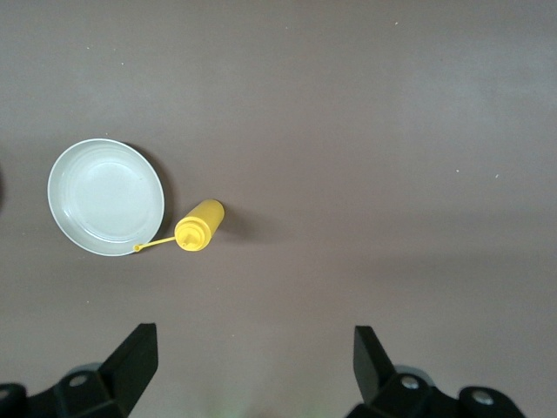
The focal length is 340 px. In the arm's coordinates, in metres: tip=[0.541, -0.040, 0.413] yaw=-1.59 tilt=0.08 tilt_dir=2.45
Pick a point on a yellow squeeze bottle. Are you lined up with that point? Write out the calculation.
Yellow squeeze bottle: pixel (194, 231)
Spot straight below the gripper: (283, 202)
Offset right in the picture ≈ -0.110 m
Offset up in the picture ≈ -0.012 m
Picture right, in the arm's axes = (cos(yaw), sin(yaw)) = (cos(-1.59), sin(-1.59)) = (-0.019, -1.000)
Picture up, in the arm's axes = (-sin(yaw), cos(yaw)) = (1.000, -0.019)
Move = offset right × picture right + offset up × picture up = -0.110 × (-0.019, -1.000) + (-0.012) × (1.000, -0.019) = (-0.010, 0.110) m
Goal = tip + move = (0.541, -0.040) + (-0.010, 0.110) = (0.531, 0.070) m
Distance to move = √((-0.010)² + 0.110²) = 0.110 m
Lined up (within 0.02 m)? 0.110 ≥ 0.02, so no
